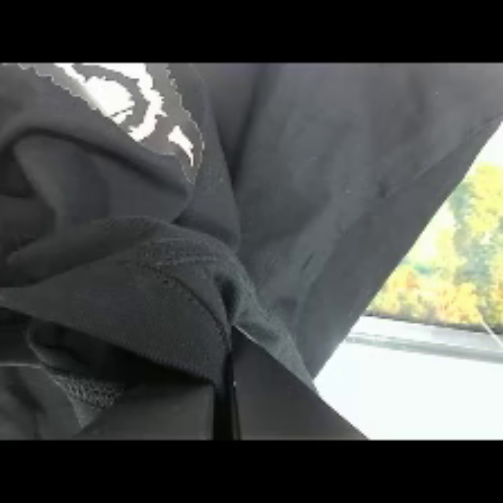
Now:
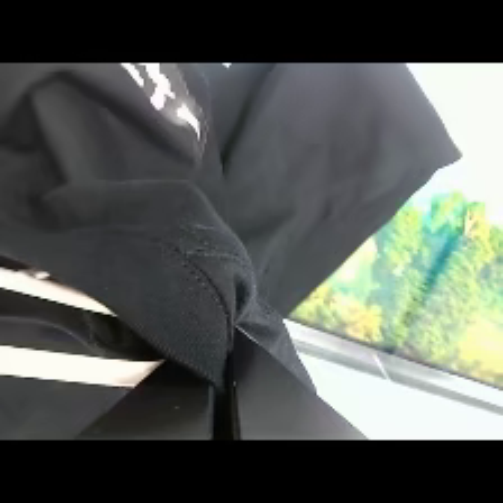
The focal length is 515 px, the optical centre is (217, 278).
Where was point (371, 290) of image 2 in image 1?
[458, 267]
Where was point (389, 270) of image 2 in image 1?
[475, 241]
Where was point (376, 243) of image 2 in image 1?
[452, 213]
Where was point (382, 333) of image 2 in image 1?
[481, 312]
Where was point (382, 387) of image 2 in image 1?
[490, 371]
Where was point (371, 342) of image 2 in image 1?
[469, 324]
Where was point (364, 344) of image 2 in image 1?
[462, 328]
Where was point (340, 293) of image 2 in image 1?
[421, 276]
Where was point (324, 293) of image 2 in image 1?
[403, 279]
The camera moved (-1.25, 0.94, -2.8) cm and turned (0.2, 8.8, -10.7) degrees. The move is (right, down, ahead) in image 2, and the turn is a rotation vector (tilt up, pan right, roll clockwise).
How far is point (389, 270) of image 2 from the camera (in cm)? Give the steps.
Match in image 1: (475, 241)
Lens distortion: small
Without the rotation = (475, 241) rotated by (-0.2, -8.8, 10.7) degrees = (385, 283)
Parallax in y = 283 - 270 = 13 px
Pixels from centre = 283 - 278 = 5 px
Depth = (focal length * move down - pixels from centre * move ahead) / parallax = (515 * 0.94 - 5 * (-2.8)) / 13 = (484.1 - (-14)) / 13 = 498.1 / 13 = 38.3 cm
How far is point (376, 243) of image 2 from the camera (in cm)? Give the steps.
Match in image 1: (452, 213)
Lens distortion: small
Without the rotation = (452, 213) rotated by (-0.2, -8.8, 10.7) degrees = (370, 254)
Parallax in y = 254 - 243 = 11 px
Pixels from centre = 254 - 278 = -24 px
Depth = (focal length * move down - pixels from centre * move ahead) / parallax = (515 * 0.94 - (-24) * (-2.8)) / 11 = (484.1 - 67.2) / 11 = 416.9 / 11 = 37.9 cm
